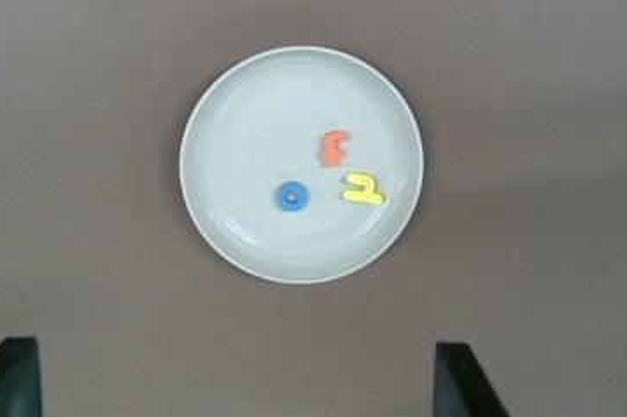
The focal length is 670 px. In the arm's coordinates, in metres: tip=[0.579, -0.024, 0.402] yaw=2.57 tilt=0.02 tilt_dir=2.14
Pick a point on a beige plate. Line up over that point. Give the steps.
Beige plate: at (249, 129)
Spot straight below the gripper: (262, 125)
Error right in the image ≈ -0.012 m
Error up in the image ≈ -0.004 m
Image right, in the arm's axes = (cos(yaw), sin(yaw)) = (cos(2.57), sin(2.57)) = (-0.841, 0.541)
Image up, in the arm's axes = (-sin(yaw), cos(yaw)) = (-0.541, -0.841)
Move = error right × image right + error up × image up = -0.012 × (-0.841, 0.541) + (-0.004) × (-0.541, -0.841) = (0.012, -0.003) m
Goal = tip + move = (0.579, -0.024) + (0.012, -0.003) = (0.591, -0.027) m
Distance to move = √(0.012² + (-0.003)²) = 0.012 m
Lined up before moving (within 0.02 m)? 0.012 < 0.02, so yes
